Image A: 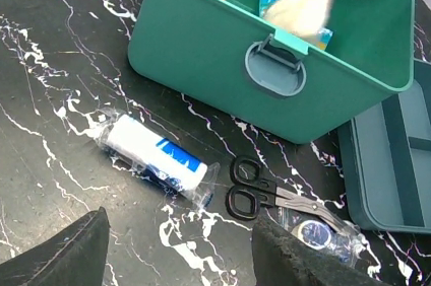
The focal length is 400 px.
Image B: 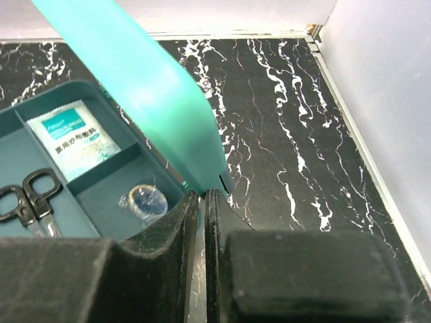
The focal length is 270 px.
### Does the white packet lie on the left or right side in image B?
Left

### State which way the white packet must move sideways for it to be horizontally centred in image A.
Left

